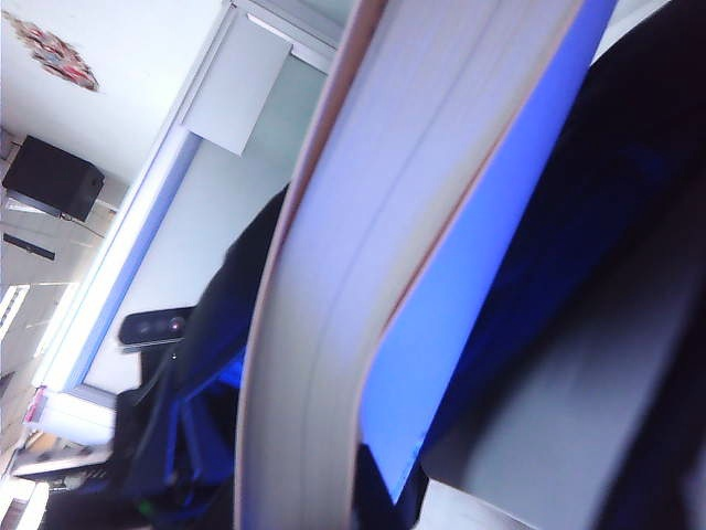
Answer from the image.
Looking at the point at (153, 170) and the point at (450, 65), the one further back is the point at (153, 170).
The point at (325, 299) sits 84 millimetres from the camera.
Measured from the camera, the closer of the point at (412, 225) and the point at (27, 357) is the point at (412, 225).
